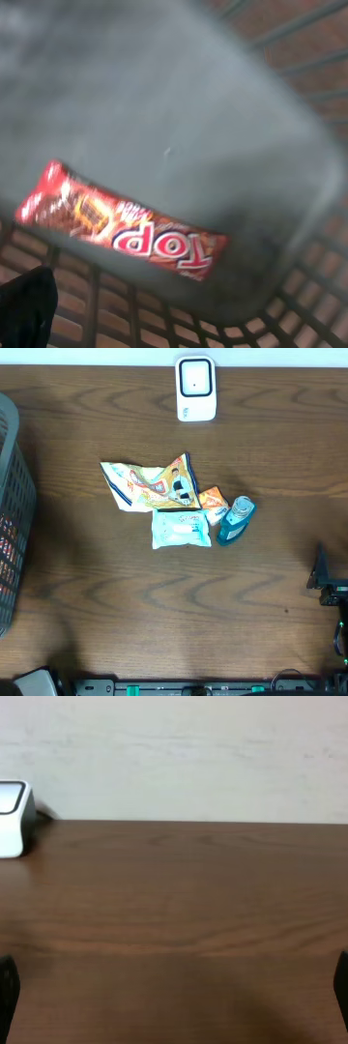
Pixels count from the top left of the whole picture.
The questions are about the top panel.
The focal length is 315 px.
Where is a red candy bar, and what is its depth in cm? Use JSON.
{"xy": [119, 224], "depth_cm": 26.5}
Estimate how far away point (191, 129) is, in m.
0.278
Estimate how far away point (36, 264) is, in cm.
21.9
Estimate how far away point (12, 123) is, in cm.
23.3
